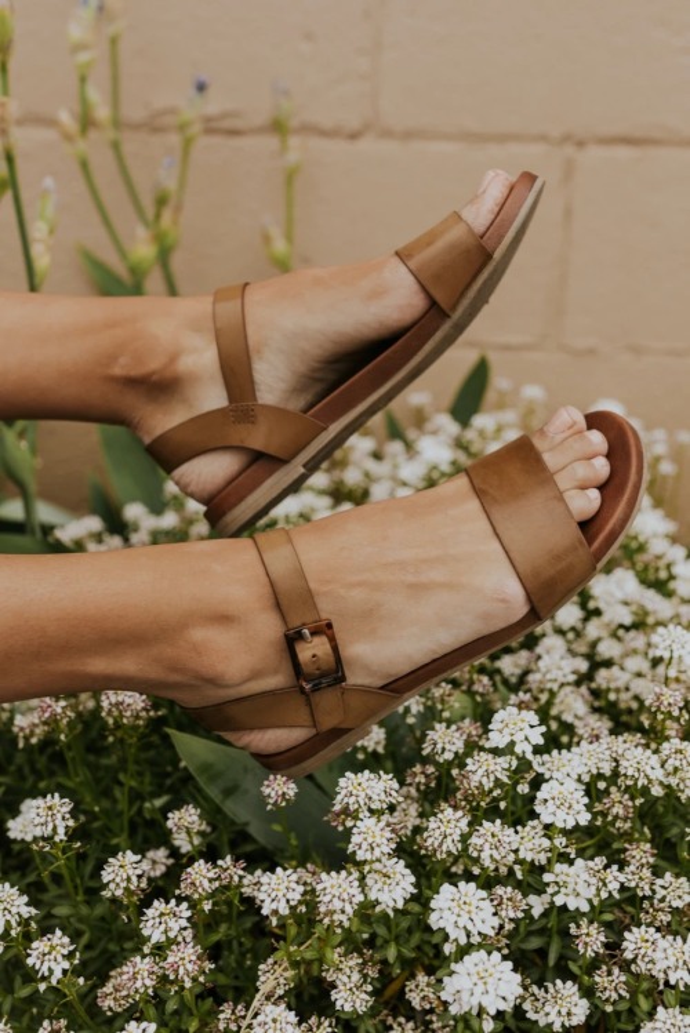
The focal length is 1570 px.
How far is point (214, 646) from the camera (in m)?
0.730
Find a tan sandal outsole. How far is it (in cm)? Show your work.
Position in the image: (478, 650)
Edge pixels: (293, 777), (646, 470)
Span in pixels = √((646 − 293)² + (777 − 470)²) = 468 px
True span ≈ 23.0 cm
Depth = focal length × true span / span in pixels = 1570 × 23.0 / 468 = 77.2 cm
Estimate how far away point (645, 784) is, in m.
0.728
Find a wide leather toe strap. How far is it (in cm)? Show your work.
Position in the image: (533, 523)
Edge pixels: (498, 450), (567, 597)
Span in pixels = √((567 − 498)² + (597 − 450)²) = 162 px
True span ≈ 8.0 cm
Depth = focal length × true span / span in pixels = 1570 × 8.0 / 162 = 77.5 cm
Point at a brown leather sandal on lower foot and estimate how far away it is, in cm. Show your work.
Position in the image: (529, 553)
Edge pixels: (218, 731), (641, 458)
Span in pixels = √((641 − 218)² + (731 − 458)²) = 503 px
True span ≈ 24.5 cm
Depth = focal length × true span / span in pixels = 1570 × 24.5 / 503 = 76.5 cm
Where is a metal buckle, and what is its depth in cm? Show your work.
Position in the image: (297, 664)
Edge pixels: (307, 625), (323, 687)
Span in pixels = √((323 − 307)² + (687 − 625)²) = 64 px
True span ≈ 3.0 cm
Depth = focal length × true span / span in pixels = 1570 × 3.0 / 64 = 73.6 cm
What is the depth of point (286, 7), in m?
1.151
